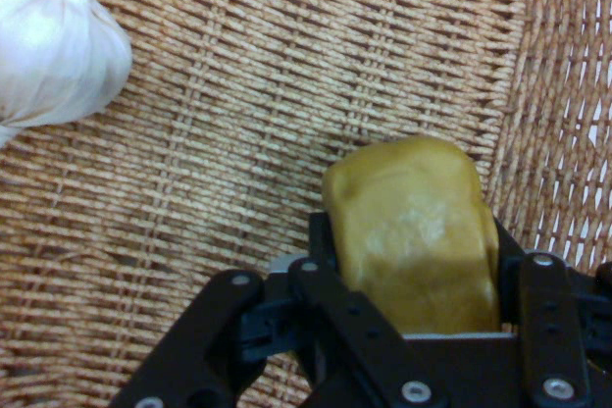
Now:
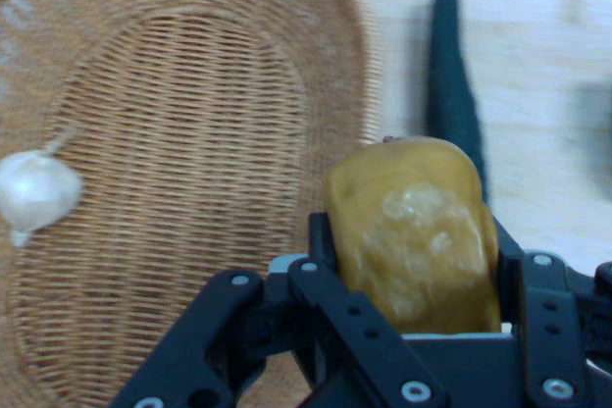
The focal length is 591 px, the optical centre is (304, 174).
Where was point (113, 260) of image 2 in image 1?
[163, 205]
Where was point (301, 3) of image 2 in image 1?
out of view
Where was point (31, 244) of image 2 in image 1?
[15, 147]
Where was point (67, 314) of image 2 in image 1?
[68, 286]
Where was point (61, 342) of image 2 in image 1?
[51, 334]
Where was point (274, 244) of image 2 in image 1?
hidden
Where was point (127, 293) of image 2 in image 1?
[182, 267]
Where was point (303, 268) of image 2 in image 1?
on the gripper
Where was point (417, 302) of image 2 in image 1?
moved
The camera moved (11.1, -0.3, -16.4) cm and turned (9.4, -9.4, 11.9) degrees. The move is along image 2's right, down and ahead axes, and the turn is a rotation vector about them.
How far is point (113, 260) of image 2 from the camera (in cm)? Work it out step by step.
Match in image 1: (163, 205)
Lens distortion: small
Corrected for the turn = (163, 205) rotated by (-9.4, 9.4, -11.9) degrees = (279, 320)
Disparity in x = 279 - 113 = 166 px
Pixels from centre = 279 - 304 = -25 px
Depth = (focal length * move right - pixels from centre * move ahead) / disparity = (591 * 11.1 - (-25) * (-16.4)) / 166 = (6560.1 - 410) / 166 = 6150.1 / 166 = 37.0 cm
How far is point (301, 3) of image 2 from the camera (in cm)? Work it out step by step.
Match in image 1: out of view, so can't triangulate
Estimated depth ≈ 38.2 cm
